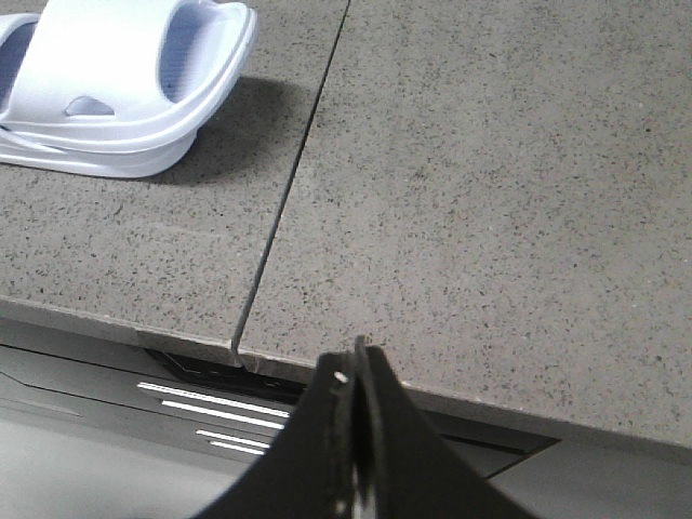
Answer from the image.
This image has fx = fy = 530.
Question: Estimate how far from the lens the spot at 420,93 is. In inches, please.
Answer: 15.7 in

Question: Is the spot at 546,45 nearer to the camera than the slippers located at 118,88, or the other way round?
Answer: the slippers located at 118,88

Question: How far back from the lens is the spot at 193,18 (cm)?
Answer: 32.7 cm

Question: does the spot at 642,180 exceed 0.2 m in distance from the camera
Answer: yes

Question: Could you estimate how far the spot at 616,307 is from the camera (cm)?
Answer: 31.1 cm

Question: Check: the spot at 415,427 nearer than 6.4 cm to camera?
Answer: no

